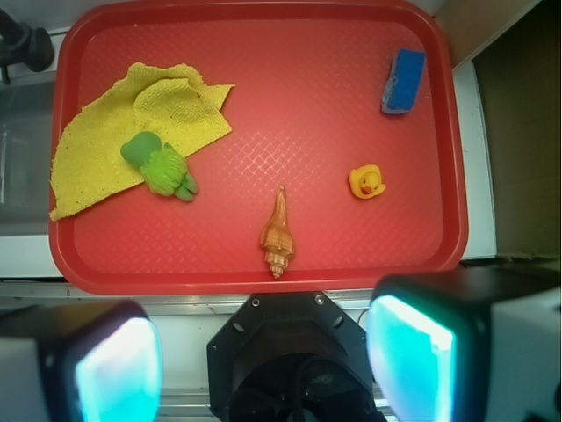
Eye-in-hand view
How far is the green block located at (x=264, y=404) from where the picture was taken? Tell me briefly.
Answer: I'd need a view that shows the green block, and this one doesn't.
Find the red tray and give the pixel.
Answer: (x=264, y=53)
